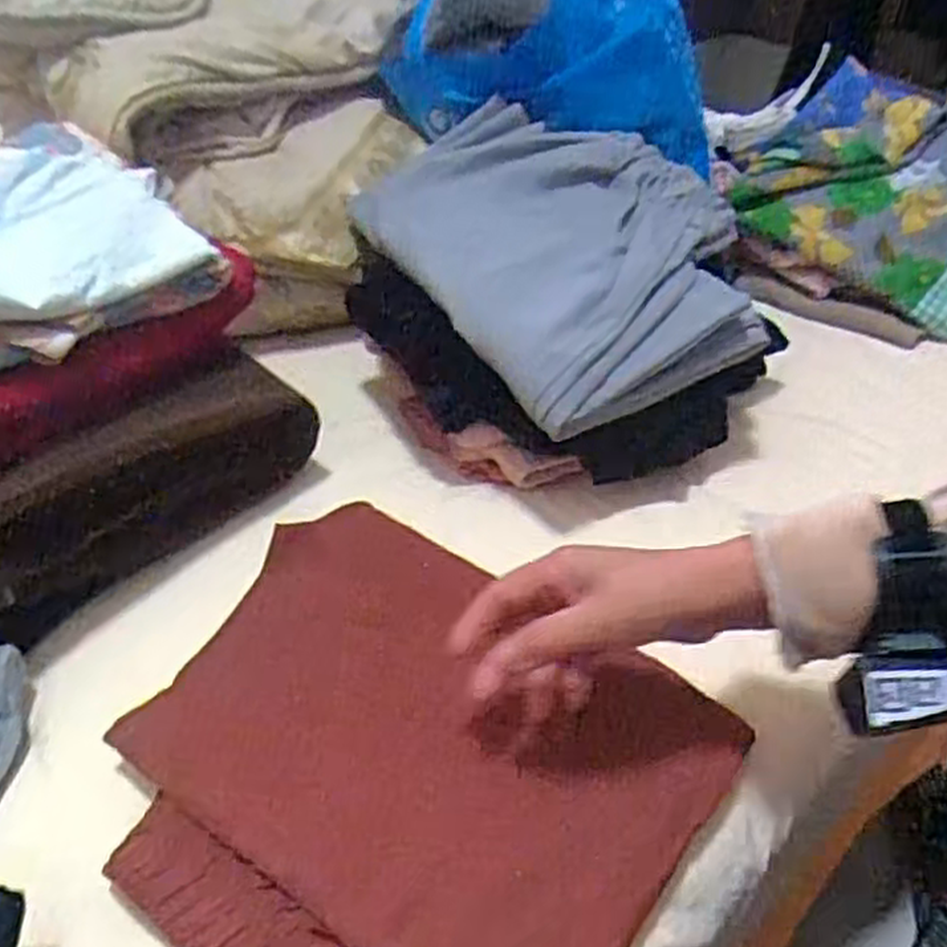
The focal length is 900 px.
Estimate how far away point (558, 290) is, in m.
0.61
